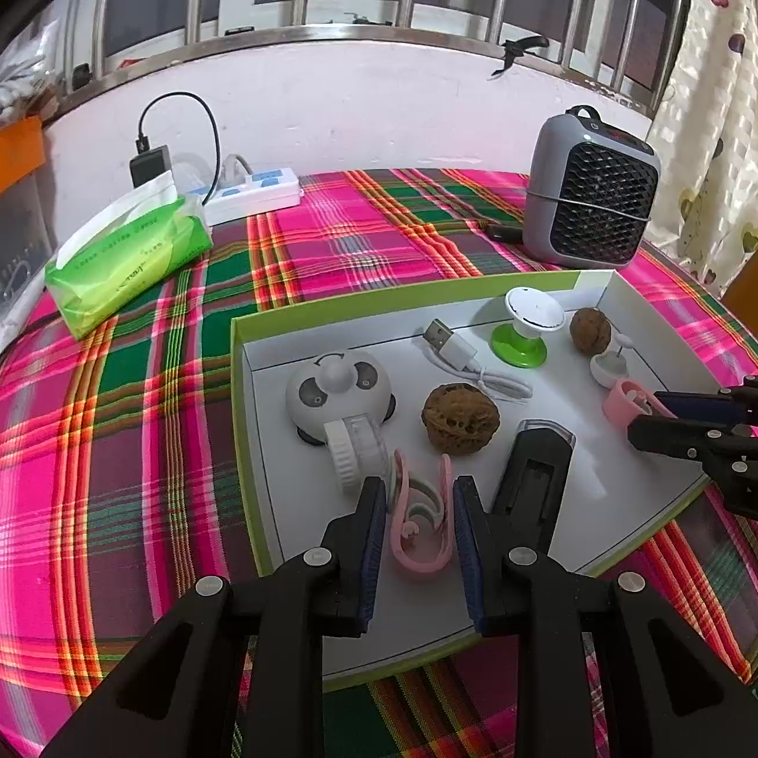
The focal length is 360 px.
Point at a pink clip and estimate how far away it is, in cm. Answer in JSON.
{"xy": [627, 401], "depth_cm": 16.1}
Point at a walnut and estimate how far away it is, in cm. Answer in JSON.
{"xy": [458, 417], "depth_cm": 13.7}
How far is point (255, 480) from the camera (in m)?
0.12
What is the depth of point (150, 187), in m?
0.18
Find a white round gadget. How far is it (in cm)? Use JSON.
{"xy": [335, 385], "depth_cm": 14.2}
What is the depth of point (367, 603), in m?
0.07
